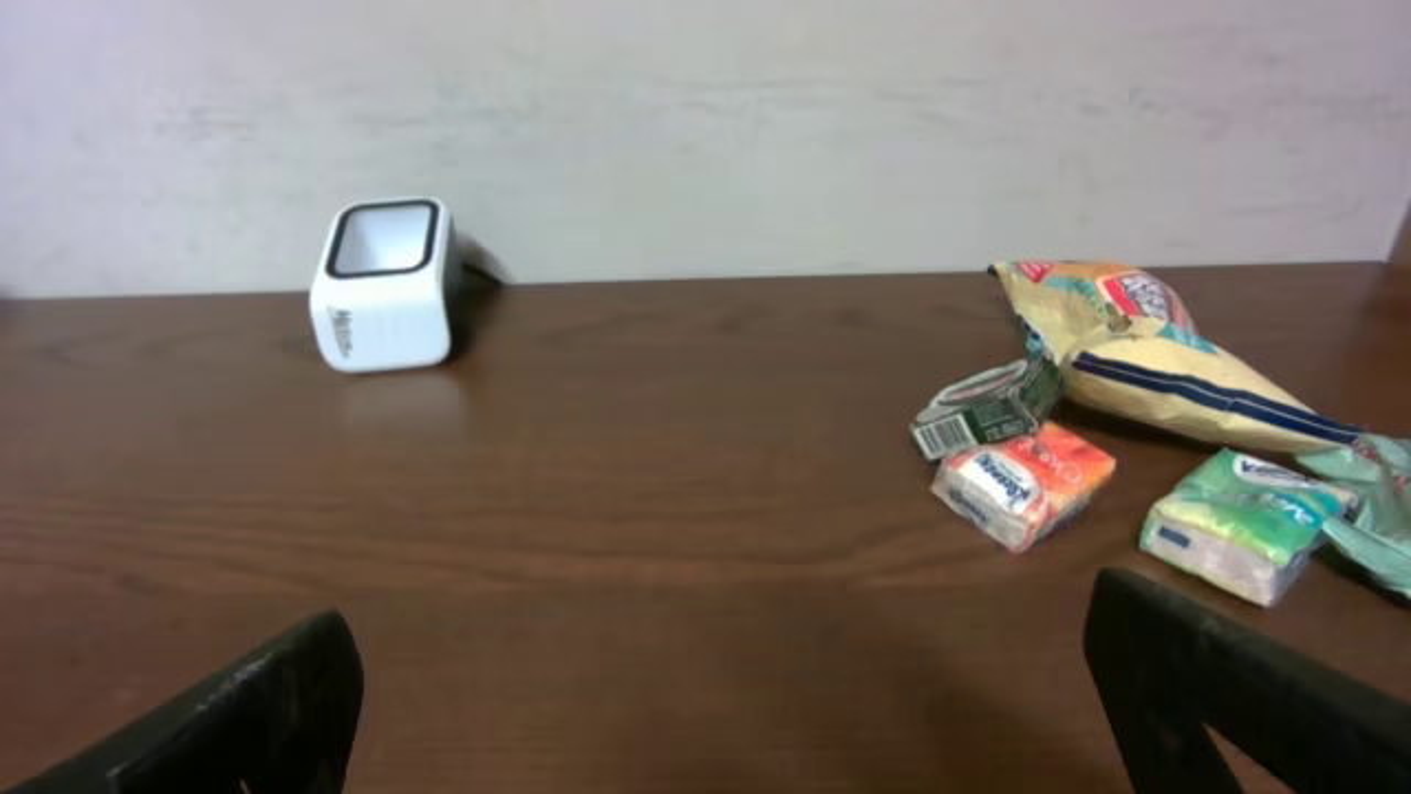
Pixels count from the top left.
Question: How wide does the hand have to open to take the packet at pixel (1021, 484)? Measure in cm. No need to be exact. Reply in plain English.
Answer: 4 cm or so.

